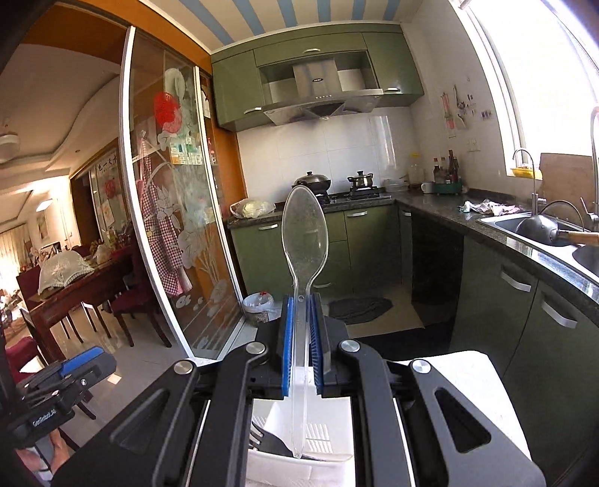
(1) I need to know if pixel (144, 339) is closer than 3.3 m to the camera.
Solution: Yep.
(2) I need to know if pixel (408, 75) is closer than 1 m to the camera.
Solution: Nope.
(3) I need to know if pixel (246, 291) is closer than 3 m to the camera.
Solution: Yep.
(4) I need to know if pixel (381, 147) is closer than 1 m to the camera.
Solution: Nope.
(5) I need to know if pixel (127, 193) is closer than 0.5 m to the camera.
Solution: Nope.
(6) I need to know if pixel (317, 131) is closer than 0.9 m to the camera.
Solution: Nope.
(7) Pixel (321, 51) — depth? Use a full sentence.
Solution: From where the picture was taken, pixel (321, 51) is about 1.37 m away.
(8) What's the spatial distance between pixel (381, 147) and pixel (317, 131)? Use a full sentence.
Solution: A straight line from pixel (381, 147) to pixel (317, 131) would be 0.62 m long.
